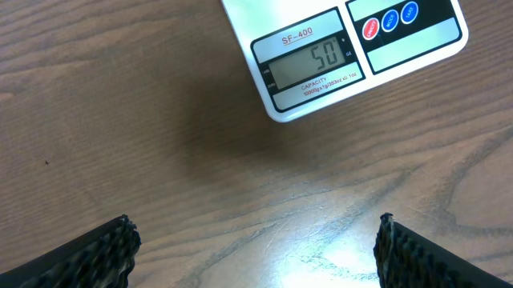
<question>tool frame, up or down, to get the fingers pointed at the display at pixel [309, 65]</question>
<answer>up</answer>
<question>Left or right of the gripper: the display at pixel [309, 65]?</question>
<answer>right</answer>
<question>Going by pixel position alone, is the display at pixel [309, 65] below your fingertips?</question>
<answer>no</answer>
